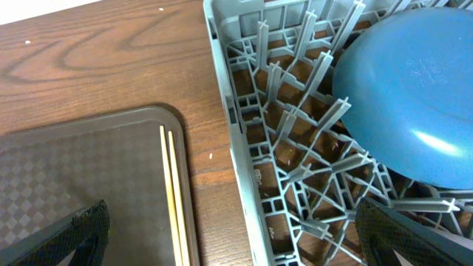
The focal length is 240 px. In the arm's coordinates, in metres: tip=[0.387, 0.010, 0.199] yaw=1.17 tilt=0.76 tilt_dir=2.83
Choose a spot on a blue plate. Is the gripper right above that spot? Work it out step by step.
Blue plate: at (403, 74)
Where the gripper would land: (245, 216)
Error right in the image: about 0.147 m
Error up in the image: about 0.123 m
Image right, in the arm's axes = (cos(yaw), sin(yaw)) = (cos(1.17), sin(1.17)) = (0.390, 0.921)
Image up, in the arm's axes = (-sin(yaw), cos(yaw)) = (-0.921, 0.390)
Move = error right * image right + error up * image up = 0.147 * (0.390, 0.921) + 0.123 * (-0.921, 0.390) = (-0.056, 0.183) m
New position = tip + move = (0.387, 0.010) + (-0.056, 0.183) = (0.331, 0.193) m
Distance to move = sqrt((-0.056)^2 + 0.183^2) = 0.191 m
Lined up (within 0.02 m)? 0.191 >= 0.02, so no
